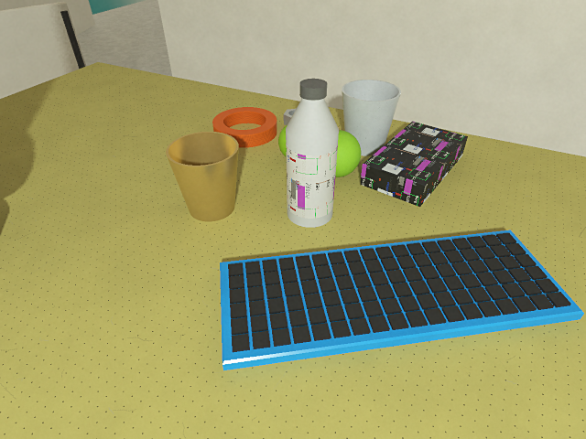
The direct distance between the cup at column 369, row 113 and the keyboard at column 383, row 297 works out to 0.312 meters.
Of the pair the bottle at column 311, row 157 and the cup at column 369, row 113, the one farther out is the cup.
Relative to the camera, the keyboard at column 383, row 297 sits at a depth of 0.417 meters.
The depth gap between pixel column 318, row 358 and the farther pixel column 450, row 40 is 0.525 meters.
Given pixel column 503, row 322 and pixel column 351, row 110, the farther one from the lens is pixel column 351, row 110.
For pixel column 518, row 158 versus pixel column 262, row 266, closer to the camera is pixel column 262, row 266.
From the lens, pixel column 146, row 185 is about 0.609 meters away.
